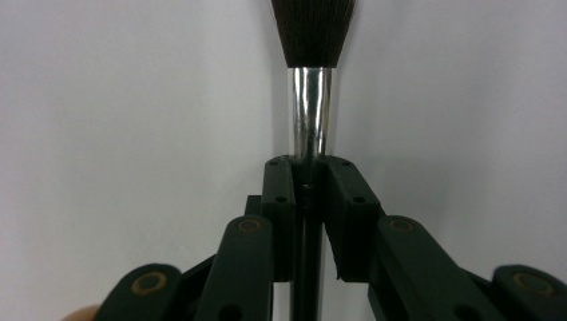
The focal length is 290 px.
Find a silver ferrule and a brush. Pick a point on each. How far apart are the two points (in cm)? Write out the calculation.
Silver ferrule: pixel (309, 79), depth ≈ 8.2 cm
Brush: pixel (312, 20), depth ≈ 7.8 cm
Gap in the image plane ≈ 1.5 cm
Depth gap = 8.2 - 7.8 = 0.4 cm
Distance = sqrt(gap in the image plane^2 + depth gap^2) = sqrt(1.5^2 + 0.4^2) = 1.6 cm
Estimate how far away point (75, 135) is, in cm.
10.9
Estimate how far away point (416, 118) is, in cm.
10.4
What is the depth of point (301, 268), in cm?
9.7
